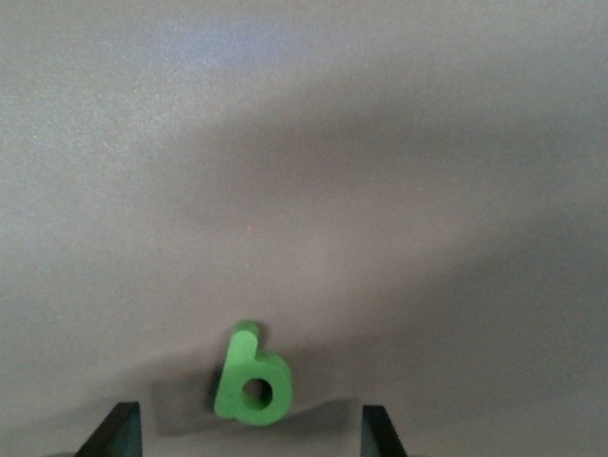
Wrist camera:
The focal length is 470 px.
### The green letter at (x=252, y=378) is how far from the camera? Tell me briefly.
I'd estimate 5.8 inches.

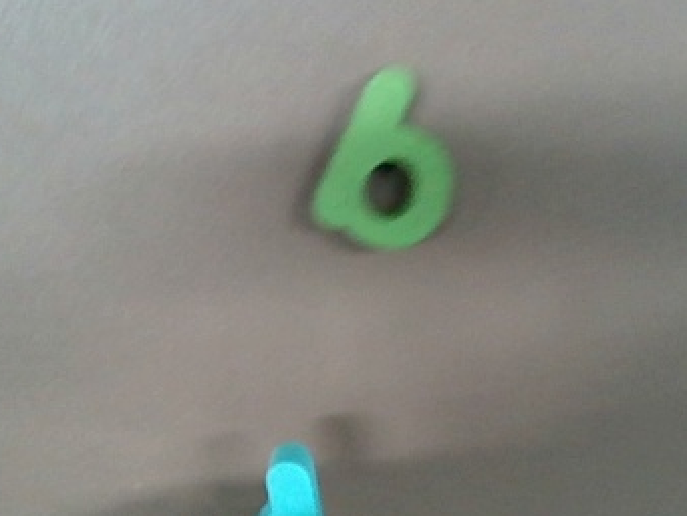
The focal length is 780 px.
### Point (x=462, y=144) is how far from the camera? Tell me briefly.
I'd estimate 6.3 inches.

